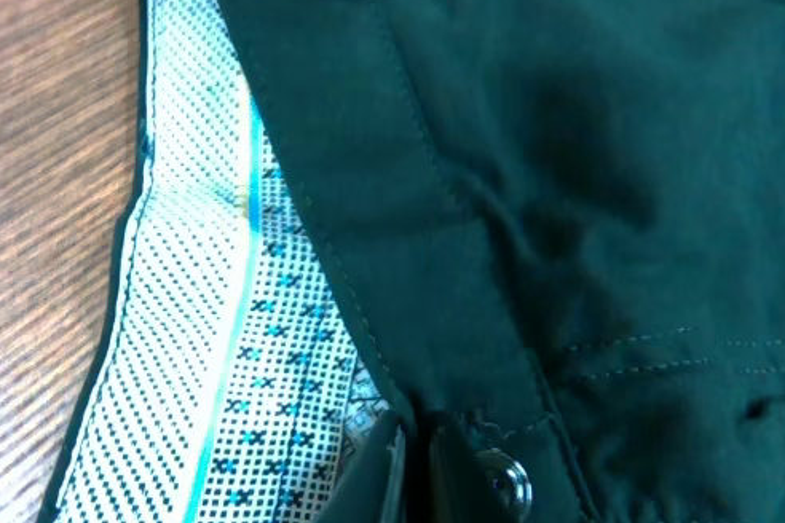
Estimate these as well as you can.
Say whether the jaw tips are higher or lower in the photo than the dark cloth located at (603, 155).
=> Lower
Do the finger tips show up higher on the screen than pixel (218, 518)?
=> Yep
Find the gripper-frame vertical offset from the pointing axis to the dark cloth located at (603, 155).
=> Up by 0.039 m
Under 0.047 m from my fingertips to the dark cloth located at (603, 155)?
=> Nope
